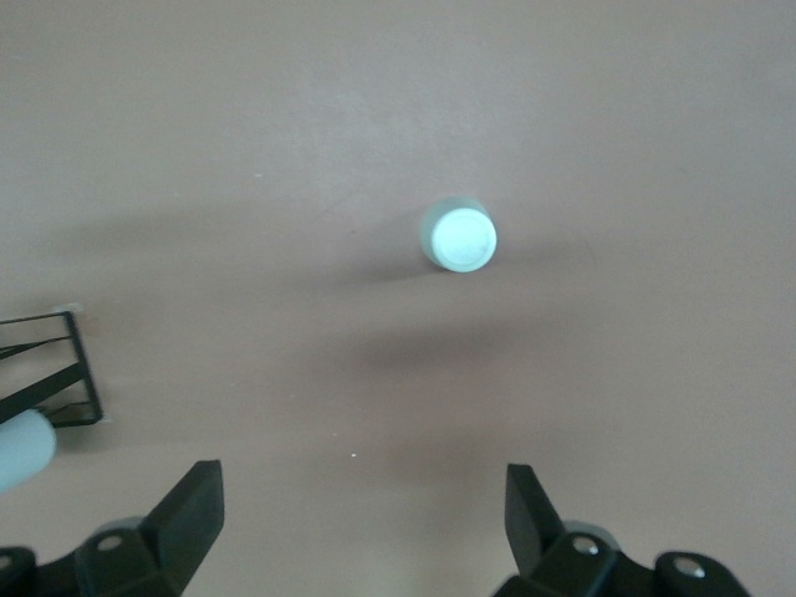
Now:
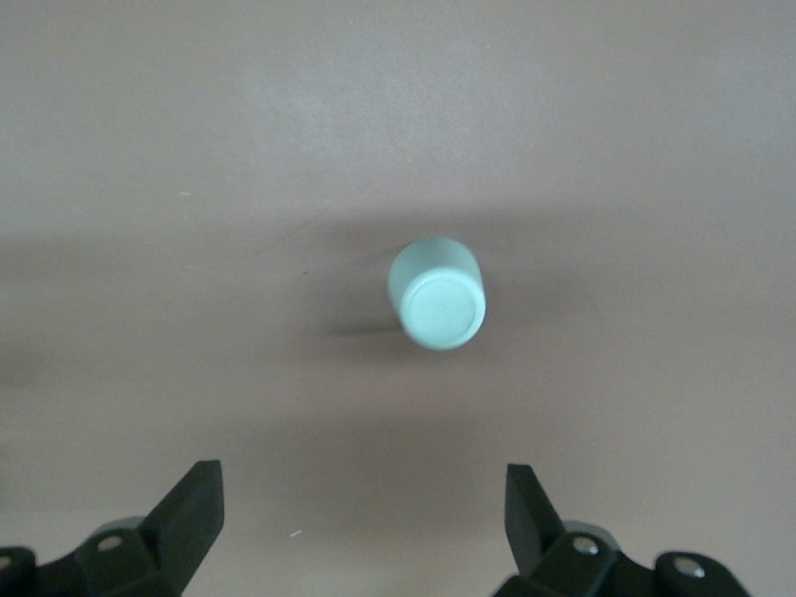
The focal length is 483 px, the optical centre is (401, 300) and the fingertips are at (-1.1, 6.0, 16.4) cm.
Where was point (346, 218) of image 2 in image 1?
[383, 185]
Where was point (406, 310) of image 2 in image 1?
[435, 240]
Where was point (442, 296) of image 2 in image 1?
[462, 228]
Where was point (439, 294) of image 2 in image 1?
[460, 226]
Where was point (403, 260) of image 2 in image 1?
[430, 213]
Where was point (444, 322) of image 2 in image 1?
[465, 248]
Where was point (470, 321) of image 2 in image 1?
[485, 248]
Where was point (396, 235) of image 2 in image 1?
[423, 197]
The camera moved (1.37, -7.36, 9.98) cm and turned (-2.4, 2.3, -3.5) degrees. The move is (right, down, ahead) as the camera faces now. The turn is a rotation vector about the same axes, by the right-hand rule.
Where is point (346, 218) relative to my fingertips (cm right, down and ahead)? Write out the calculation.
Match in image 1: (383, 185)
Lens distortion: small
With the camera's turn undone = (383, 185) rotated by (2.4, -2.3, 3.5) degrees = (371, 162)
Disparity in y = 162 - 218 = -56 px
Pixels from centre = 162 - 300 = -138 px
Depth = (focal length * move down - pixels from centre * move ahead) / disparity = (483 * (-7.36) - (-138) * 9.98) / (-56) = (-3554.88 - (-1377.24)) / (-56) = -2177.64 / (-56) = 38.9 cm
Right of the camera = (x - centre x) * depth / focal length = (346 - 401) * 38.9 / 483 = -4.4 cm
Down from the camera = (y - centre y) * depth / focal length = (218 - 300) * 38.9 / 483 = -6.6 cm
Offset = (right, down, depth) - fingertips = (-4.4, -6.6, 38.9) - (-1.1, 6.0, 16.4) = (-3.3, -12.6, 22.5) cm
Between the fingers? no
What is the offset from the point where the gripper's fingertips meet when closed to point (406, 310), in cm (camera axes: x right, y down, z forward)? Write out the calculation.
Match in image 1: (435, 240)
Lens distortion: small
With the camera's turn undone = (435, 240) rotated by (2.4, -2.3, 3.5) degrees = (420, 221)
Disparity in y = 221 - 310 = -89 px
Pixels from centre = 221 - 300 = -79 px
Depth = (focal length * move down - pixels from centre * move ahead) / disparity = (483 * (-7.36) - (-79) * 9.98) / (-89) = (-3554.88 - (-788.42)) / (-89) = -2766.46 / (-89) = 31.1 cm
Right of the camera = (x - centre x) * depth / focal length = (406 - 401) * 31.1 / 483 = 0.3 cm
Down from the camera = (y - centre y) * depth / focal length = (310 - 300) * 31.1 / 483 = 0.6 cm
Offset = (right, down, depth) - fingertips = (0.3, 0.6, 31.1) - (-1.1, 6.0, 16.4) = (1.4, -5.4, 14.7) cm
Between the fingers? no
